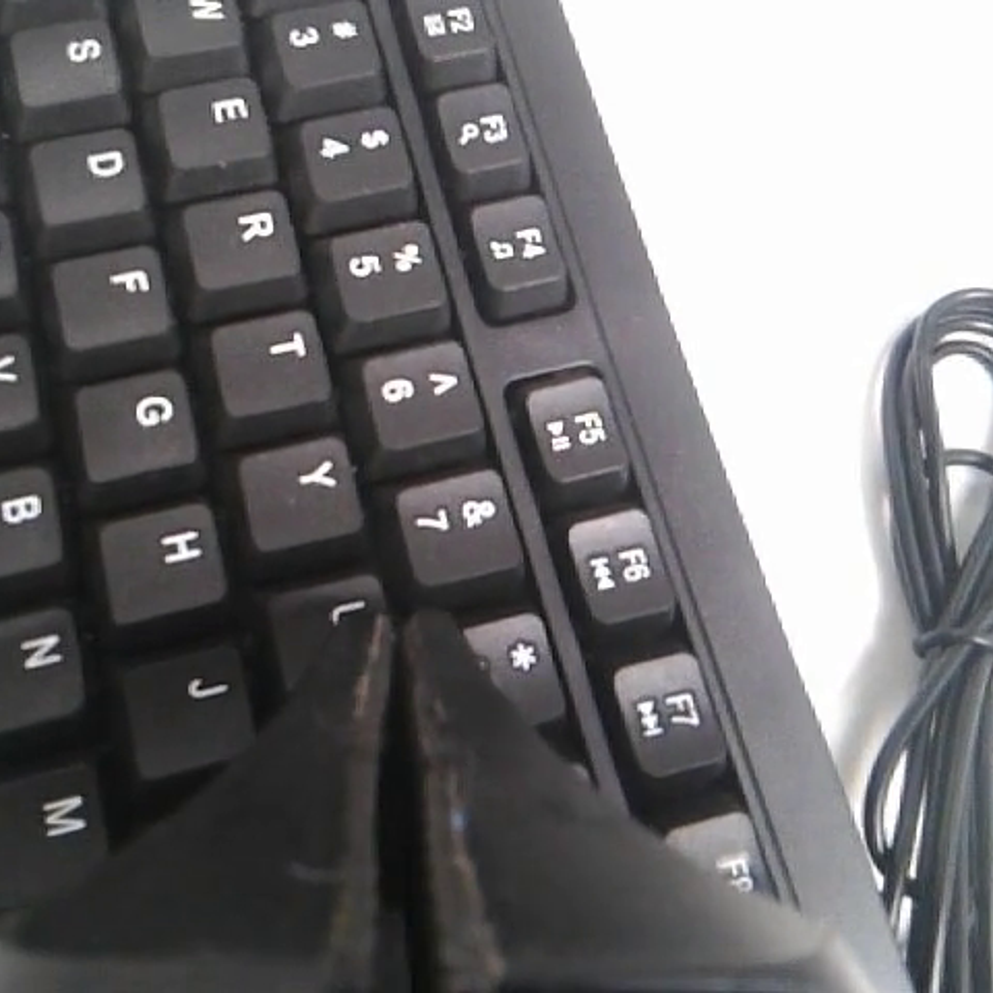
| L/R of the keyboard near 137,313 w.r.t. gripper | Left |
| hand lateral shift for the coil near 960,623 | Right 8.3 cm |
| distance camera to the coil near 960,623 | 15.0 cm |
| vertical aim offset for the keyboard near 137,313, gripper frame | Up 4.3 cm |
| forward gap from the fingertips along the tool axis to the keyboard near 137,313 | 3.8 cm |
